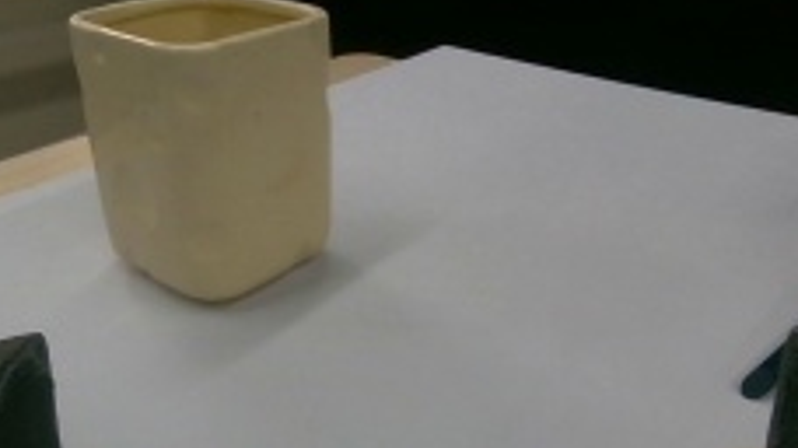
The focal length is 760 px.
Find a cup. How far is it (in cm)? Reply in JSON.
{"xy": [204, 61], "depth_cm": 26.0}
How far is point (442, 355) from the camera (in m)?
0.294
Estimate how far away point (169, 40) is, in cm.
33.3
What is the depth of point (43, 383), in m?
0.087
